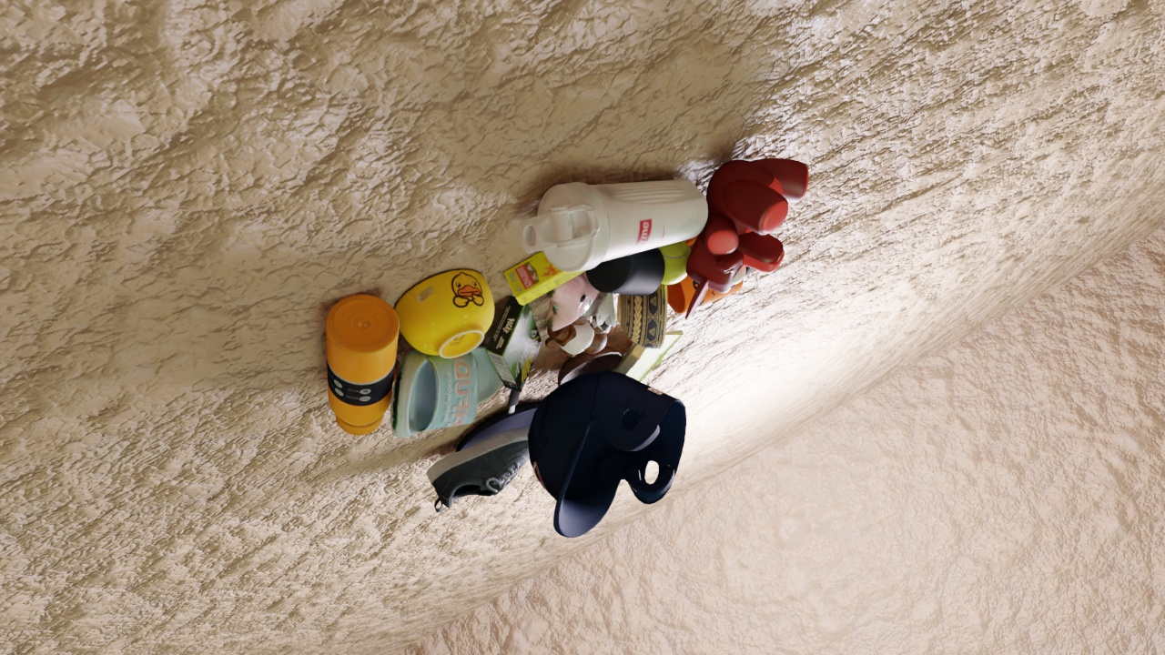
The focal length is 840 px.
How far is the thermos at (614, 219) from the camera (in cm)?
92.7
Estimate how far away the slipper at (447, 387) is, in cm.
105.8
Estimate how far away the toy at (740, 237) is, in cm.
104.3
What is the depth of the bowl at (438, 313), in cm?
97.5
